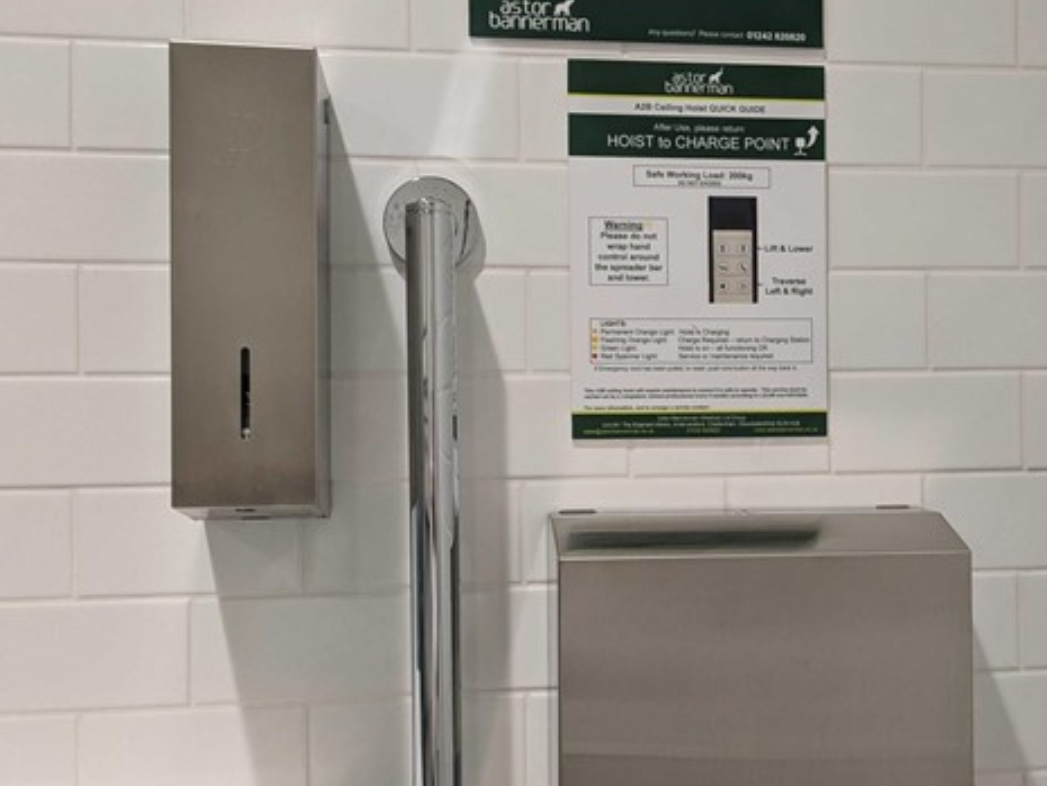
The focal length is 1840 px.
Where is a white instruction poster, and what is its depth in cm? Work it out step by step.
Location: (699, 251)
Edges: (690, 66), (703, 435)
Size in pixels = sqrt((703 - 690)**2 + (435 - 66)**2) = 369 px
Real size ~ 28.7 cm
Distance from the camera = focal length * real size / size in pixels = 1840 * 28.7 / 369 = 143.1 cm
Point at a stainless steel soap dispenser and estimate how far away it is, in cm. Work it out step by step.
Location: (246, 282)
Edges: (246, 48), (251, 516)
Size in pixels = sqrt((251 - 246)**2 + (516 - 48)**2) = 468 px
Real size ~ 31.9 cm
Distance from the camera = focal length * real size / size in pixels = 1840 * 31.9 / 468 = 125.4 cm
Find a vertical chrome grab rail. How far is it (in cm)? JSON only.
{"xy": [437, 676], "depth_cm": 129.0}
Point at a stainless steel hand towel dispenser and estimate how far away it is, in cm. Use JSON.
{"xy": [764, 780], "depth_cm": 129.9}
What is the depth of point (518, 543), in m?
1.41
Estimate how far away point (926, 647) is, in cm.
131.7
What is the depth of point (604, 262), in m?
1.42
